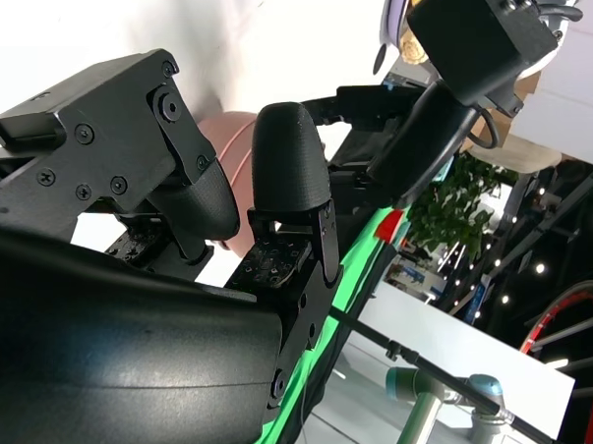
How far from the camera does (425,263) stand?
4503mm

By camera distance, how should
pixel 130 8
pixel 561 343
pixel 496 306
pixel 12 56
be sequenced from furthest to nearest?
pixel 496 306 → pixel 561 343 → pixel 130 8 → pixel 12 56

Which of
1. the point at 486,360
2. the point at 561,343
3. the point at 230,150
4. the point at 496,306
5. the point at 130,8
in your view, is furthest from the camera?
the point at 496,306

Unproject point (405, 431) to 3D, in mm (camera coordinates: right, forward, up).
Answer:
(332, 1176, -640)

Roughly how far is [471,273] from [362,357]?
11.571ft

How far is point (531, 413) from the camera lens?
158.5cm

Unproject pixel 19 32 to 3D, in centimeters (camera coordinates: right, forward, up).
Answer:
(-13.2, 18.1, 9.0)

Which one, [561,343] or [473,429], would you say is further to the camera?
[561,343]

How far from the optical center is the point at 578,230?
13.377 feet

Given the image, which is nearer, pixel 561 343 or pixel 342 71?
pixel 342 71

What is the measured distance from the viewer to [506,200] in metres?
4.342

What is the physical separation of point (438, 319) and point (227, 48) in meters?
1.647

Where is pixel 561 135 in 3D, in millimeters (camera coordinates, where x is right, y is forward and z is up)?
(1391, 2035, 459)

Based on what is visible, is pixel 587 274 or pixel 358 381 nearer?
pixel 358 381

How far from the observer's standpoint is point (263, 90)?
421 mm

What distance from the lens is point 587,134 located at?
197.5 cm

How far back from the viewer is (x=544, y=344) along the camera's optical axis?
3.931 metres

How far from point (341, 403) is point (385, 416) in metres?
0.192

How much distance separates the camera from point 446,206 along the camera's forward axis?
3077 mm

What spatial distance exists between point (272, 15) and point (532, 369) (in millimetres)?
1841

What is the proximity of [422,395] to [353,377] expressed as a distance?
1.701 ft

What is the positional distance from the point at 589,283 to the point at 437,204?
1.877 metres

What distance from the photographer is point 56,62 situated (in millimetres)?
203
